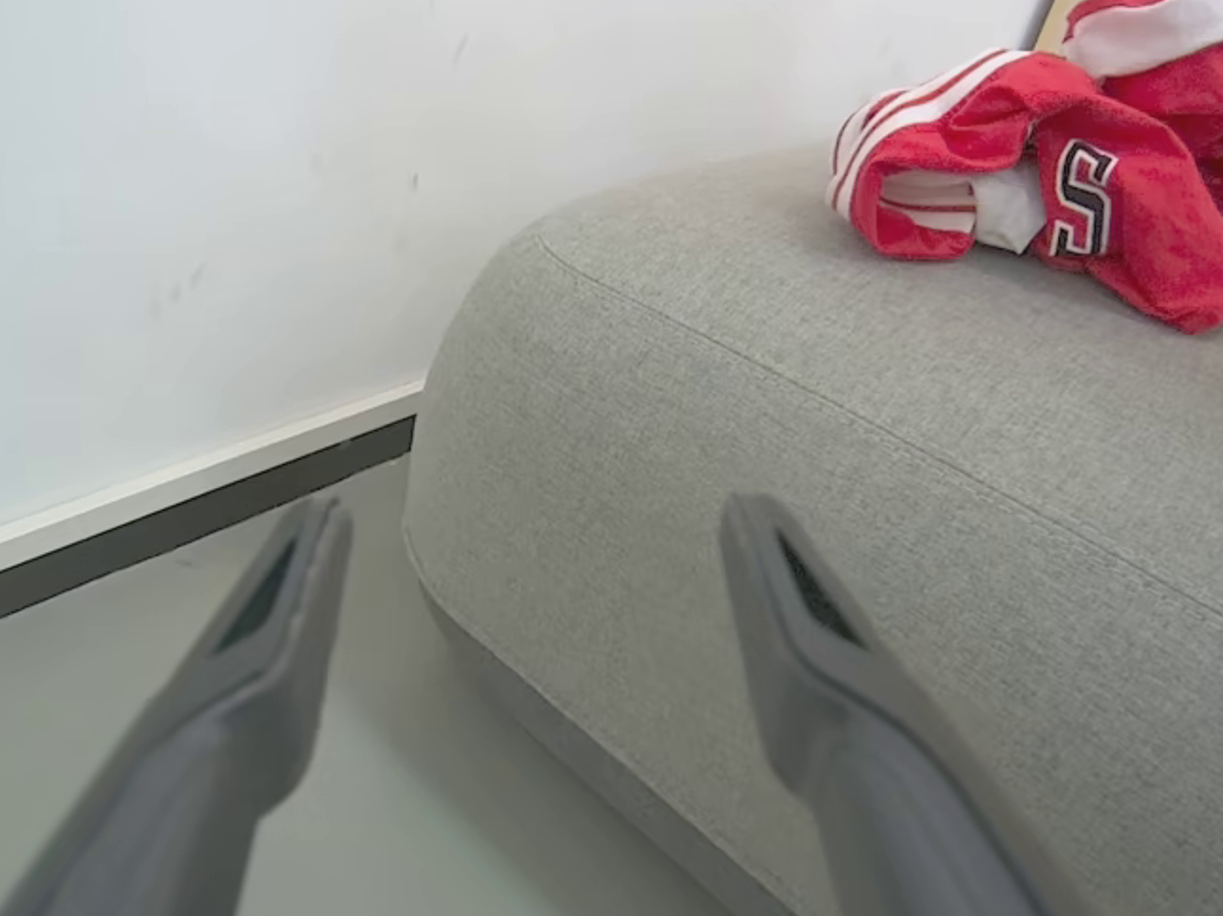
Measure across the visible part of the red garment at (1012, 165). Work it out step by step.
Real size ≈ 15.7 cm
Endpoints: (847, 124), (1222, 218)
Apparent size = √((1222 − 847)² + (218 − 124)²) = 387 px
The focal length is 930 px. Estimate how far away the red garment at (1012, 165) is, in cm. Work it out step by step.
Distance from the camera = focal length × real size / apparent size = 930 × 15.7 / 387 = 37.7 cm
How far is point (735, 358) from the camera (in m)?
0.394
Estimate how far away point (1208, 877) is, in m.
0.293
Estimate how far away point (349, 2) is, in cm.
57.5
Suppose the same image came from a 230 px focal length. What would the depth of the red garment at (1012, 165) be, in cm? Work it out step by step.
Distance from the camera = focal length × real size / apparent size = 230 × 15.7 / 387 = 9.3 cm
